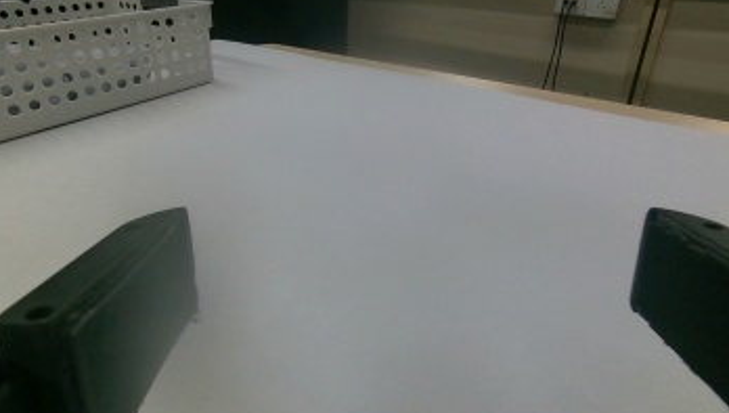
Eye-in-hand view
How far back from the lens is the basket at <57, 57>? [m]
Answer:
The depth is 0.373 meters.
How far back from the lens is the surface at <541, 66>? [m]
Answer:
The depth is 1.439 meters.
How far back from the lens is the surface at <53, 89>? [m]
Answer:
The depth is 0.379 meters.
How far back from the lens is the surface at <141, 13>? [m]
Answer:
The depth is 0.413 meters.
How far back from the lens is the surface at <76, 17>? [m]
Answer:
The depth is 0.544 meters.
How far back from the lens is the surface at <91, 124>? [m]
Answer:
The depth is 0.397 meters.
